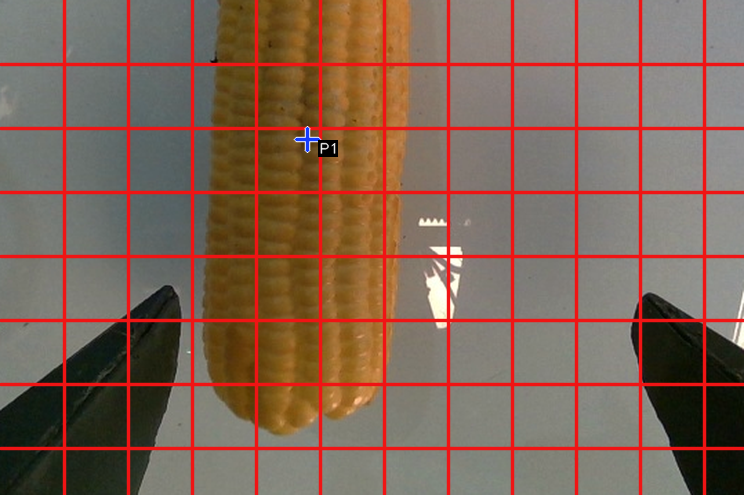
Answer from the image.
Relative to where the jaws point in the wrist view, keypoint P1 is 0.021 m up.
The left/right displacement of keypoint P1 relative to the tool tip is 0.019 m left.
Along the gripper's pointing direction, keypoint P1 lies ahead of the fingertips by 0.028 m.
